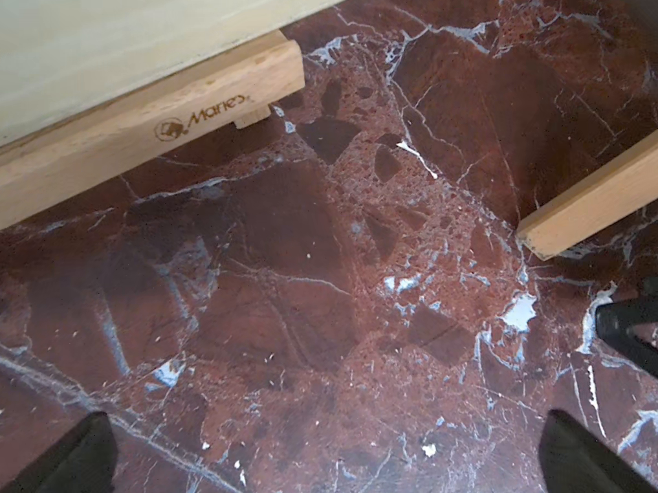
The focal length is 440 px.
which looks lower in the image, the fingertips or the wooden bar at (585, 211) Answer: the fingertips
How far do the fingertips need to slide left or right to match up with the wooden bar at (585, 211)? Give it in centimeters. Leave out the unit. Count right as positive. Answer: +12.0
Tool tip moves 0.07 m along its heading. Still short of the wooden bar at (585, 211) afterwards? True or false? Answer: true
